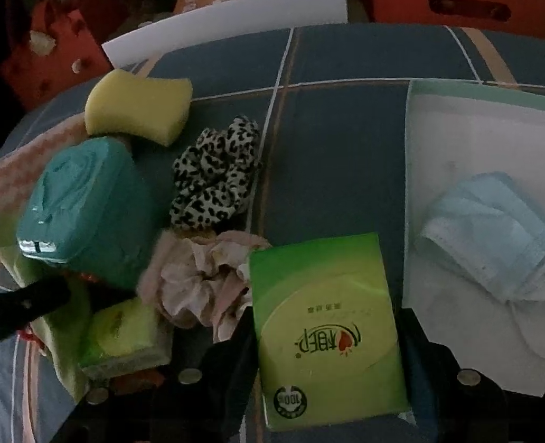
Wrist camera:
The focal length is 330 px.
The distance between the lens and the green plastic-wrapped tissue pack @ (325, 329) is 9.6 centimetres.
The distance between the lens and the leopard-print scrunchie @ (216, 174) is 22.1 centimetres.
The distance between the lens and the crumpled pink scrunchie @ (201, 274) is 17.0 centimetres.
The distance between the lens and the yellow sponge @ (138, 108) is 25.4 centimetres.
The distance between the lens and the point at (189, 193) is 20.3 centimetres.
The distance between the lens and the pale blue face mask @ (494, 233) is 14.2 centimetres.
